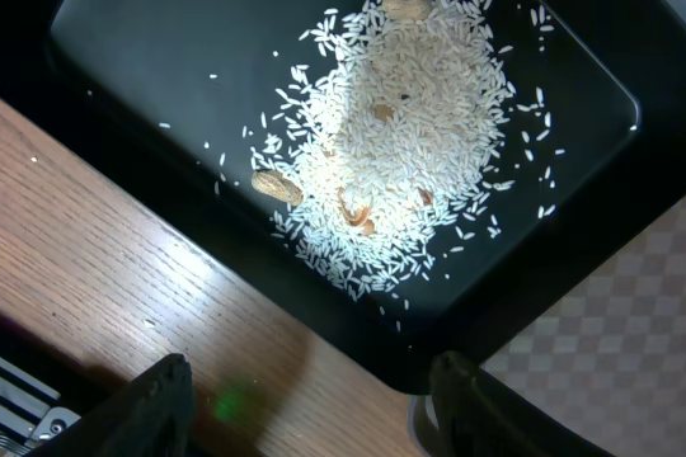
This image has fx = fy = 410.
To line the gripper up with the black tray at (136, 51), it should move 82 mm to the left and 62 mm up.
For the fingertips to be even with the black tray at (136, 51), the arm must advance 143 mm.
